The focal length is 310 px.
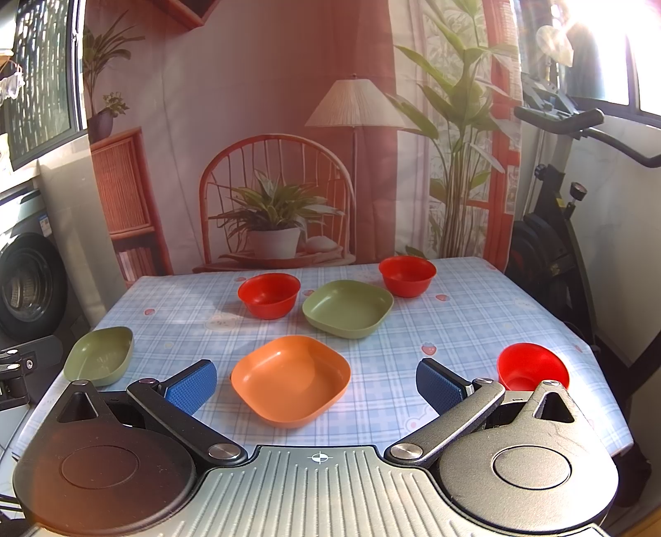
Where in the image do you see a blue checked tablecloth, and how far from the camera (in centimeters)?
(413,331), 51.4 centimeters

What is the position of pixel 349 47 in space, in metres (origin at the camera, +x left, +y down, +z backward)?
(-0.077, -0.576, -0.570)

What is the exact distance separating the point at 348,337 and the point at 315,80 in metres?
0.590

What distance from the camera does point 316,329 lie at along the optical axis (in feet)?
1.769

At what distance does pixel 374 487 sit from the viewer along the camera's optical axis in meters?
0.047

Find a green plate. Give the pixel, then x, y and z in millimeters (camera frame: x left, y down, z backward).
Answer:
(348,308), at (-59, 38, -581)

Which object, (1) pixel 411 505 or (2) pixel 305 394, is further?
(2) pixel 305 394

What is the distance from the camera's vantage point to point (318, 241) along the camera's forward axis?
33.29 inches

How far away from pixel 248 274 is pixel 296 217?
19.7 centimetres

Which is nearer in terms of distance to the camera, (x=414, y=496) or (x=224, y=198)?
(x=414, y=496)

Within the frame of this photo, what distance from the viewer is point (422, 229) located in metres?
0.830

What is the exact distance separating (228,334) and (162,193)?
48.3 cm

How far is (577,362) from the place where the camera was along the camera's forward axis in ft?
1.253

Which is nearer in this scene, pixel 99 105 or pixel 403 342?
pixel 403 342

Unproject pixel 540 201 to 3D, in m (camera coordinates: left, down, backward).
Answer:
(-0.721, -0.279, -0.774)

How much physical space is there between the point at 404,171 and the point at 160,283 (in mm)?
704

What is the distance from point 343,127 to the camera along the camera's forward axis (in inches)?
26.80

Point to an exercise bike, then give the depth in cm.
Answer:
[567,214], 66.3 cm

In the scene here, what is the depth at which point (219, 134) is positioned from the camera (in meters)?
0.678

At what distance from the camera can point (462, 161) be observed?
2.359ft

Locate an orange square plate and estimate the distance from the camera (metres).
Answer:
[290, 381], 0.427 metres
